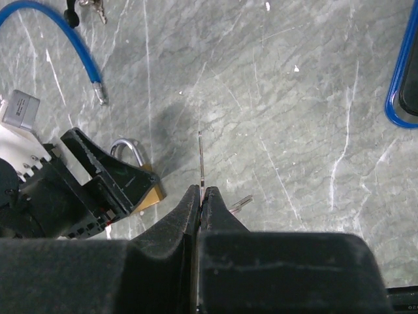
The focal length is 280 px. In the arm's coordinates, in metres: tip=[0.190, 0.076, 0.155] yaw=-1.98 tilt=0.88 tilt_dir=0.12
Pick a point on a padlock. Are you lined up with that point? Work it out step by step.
Padlock: at (155, 191)
Spot straight below the gripper: (290, 157)
Offset right in the image ~ -0.166 m
Offset up in the image ~ -0.055 m
Image right, in the arm's axes = (cos(yaw), sin(yaw)) = (cos(-1.98), sin(-1.98)) = (-0.398, -0.917)
Image up, in the arm's axes = (-sin(yaw), cos(yaw)) = (0.917, -0.398)
Move = offset right * image right + offset up * image up = -0.166 * (-0.398, -0.917) + (-0.055) * (0.917, -0.398) = (0.016, 0.174) m
Target = tip + move = (0.190, 0.076) + (0.016, 0.174) = (0.206, 0.250) m
Length of the move = sqrt(0.016**2 + 0.174**2) = 0.175 m
Lined up (within 0.02 m)? 0.175 >= 0.02, so no
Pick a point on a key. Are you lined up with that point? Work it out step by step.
Key: at (201, 157)
Spot straight below the gripper: (290, 157)
Offset right in the image ~ -0.101 m
Offset up in the image ~ -0.008 m
Image right, in the arm's axes = (cos(yaw), sin(yaw)) = (cos(-1.98), sin(-1.98)) = (-0.398, -0.917)
Image up, in the arm's axes = (-sin(yaw), cos(yaw)) = (0.917, -0.398)
Move = offset right * image right + offset up * image up = -0.101 * (-0.398, -0.917) + (-0.008) * (0.917, -0.398) = (0.033, 0.096) m
Target = tip + move = (0.190, 0.076) + (0.033, 0.096) = (0.223, 0.172) m
Length of the move = sqrt(0.033**2 + 0.096**2) = 0.102 m
Lined up (within 0.02 m)? 0.102 >= 0.02, so no
